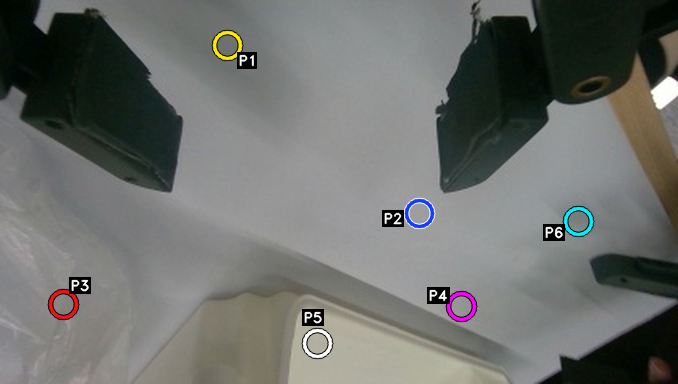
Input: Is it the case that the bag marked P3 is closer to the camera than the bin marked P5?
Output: Yes.
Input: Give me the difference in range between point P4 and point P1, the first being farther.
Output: 0.127 m.
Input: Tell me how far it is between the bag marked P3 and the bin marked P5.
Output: 0.165 m.
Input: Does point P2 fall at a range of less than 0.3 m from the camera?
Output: Yes.
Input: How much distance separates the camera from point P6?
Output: 0.236 m.
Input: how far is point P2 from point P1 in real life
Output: 0.131 m.
